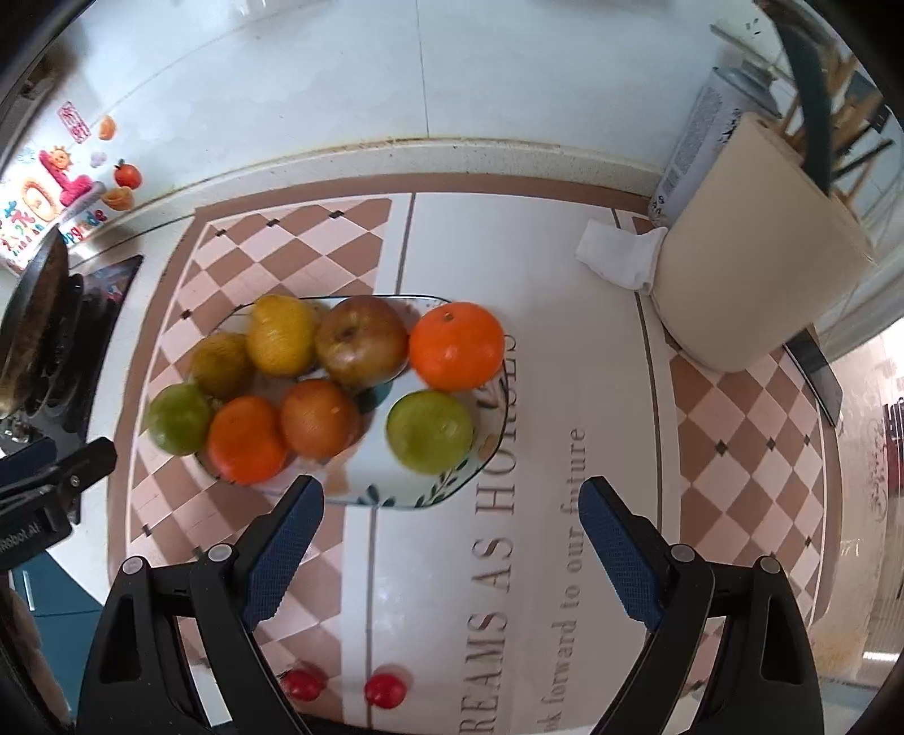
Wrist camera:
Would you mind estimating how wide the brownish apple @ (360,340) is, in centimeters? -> 6.2 cm, roughly.
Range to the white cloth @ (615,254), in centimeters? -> Maybe 29.5 cm.
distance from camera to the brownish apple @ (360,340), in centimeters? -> I'd say 21.4 cm.
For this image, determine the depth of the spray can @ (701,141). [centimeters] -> Around 19.8 cm.
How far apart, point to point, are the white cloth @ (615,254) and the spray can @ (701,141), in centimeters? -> ~15.6 cm
